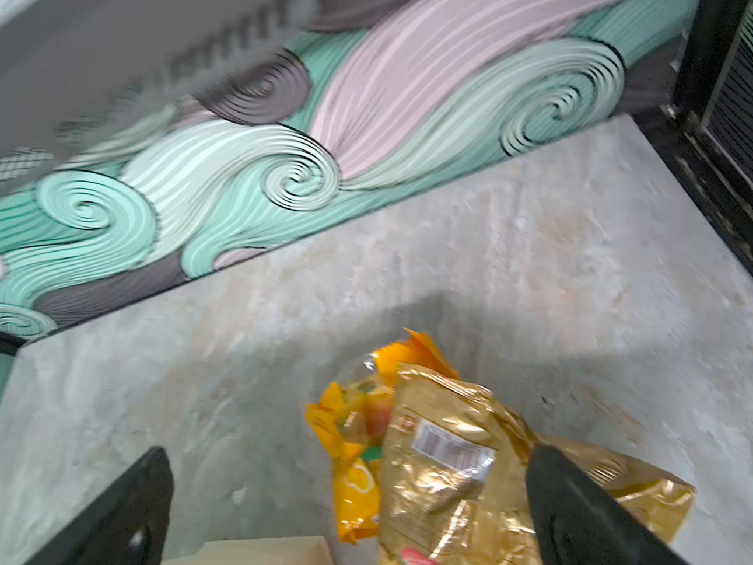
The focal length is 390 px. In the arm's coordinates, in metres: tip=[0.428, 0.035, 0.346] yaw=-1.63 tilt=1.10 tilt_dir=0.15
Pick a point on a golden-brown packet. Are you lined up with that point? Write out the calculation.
Golden-brown packet: at (458, 541)
Going straight down, the gripper lands at: (478, 505)
Gap right in the image ≈ -0.020 m
Gap up in the image ≈ -0.020 m
Image right, in the arm's axes = (cos(yaw), sin(yaw)) = (cos(-1.63), sin(-1.63)) = (-0.059, -0.998)
Image up, in the arm's axes = (-sin(yaw), cos(yaw)) = (0.998, -0.059)
Move = gap right × image right + gap up × image up = -0.020 × (-0.059, -0.998) + (-0.020) × (0.998, -0.059) = (-0.019, 0.021) m
New position = tip + move = (0.428, 0.035) + (-0.019, 0.021) = (0.409, 0.056) m
Length of the move = √((-0.019)² + 0.021²) = 0.028 m
Lined up (within 0.02 m)? 0.028 ≥ 0.02, so no
